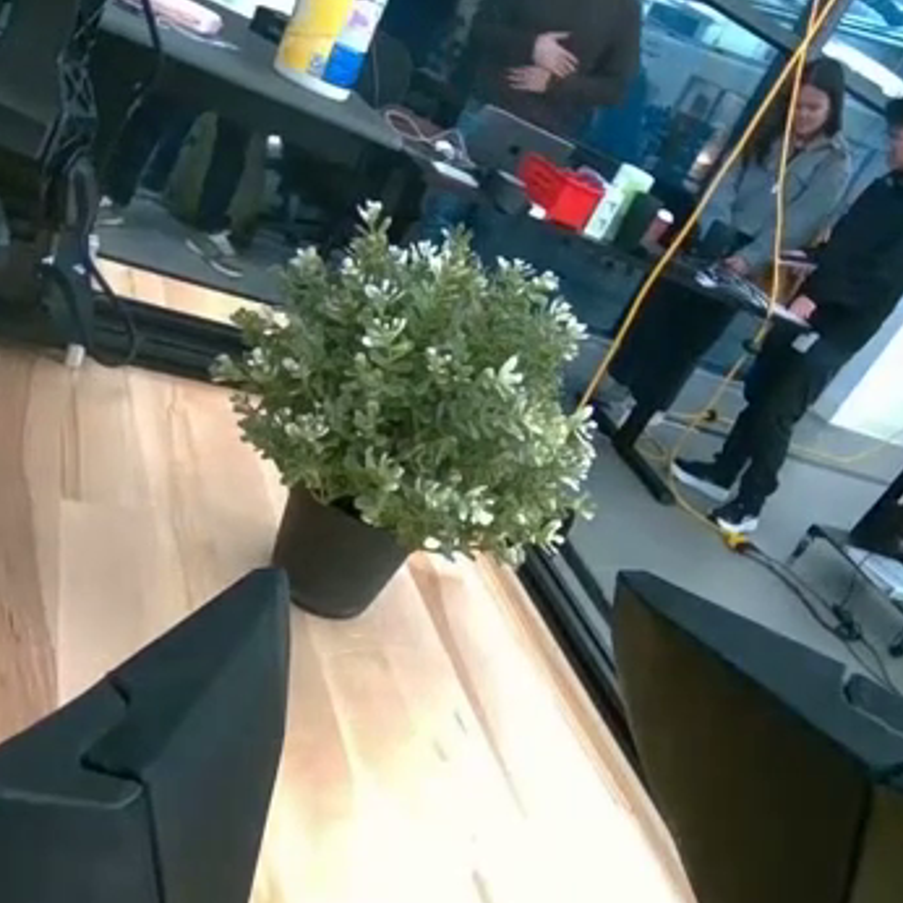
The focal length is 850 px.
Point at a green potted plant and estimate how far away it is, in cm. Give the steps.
Location: (395, 377)
Opposite edges: (253, 445), (580, 338)
Size in the image = sqrt((580 - 253)^2 + (445 - 338)^2) = 344 px
Real size ≈ 17.1 cm
Distance = focal length * real size / size in the image = 850 * 17.1 / 344 = 42.3 cm
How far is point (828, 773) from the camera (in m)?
0.06
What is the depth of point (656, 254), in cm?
262.9
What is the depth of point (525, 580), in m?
0.61
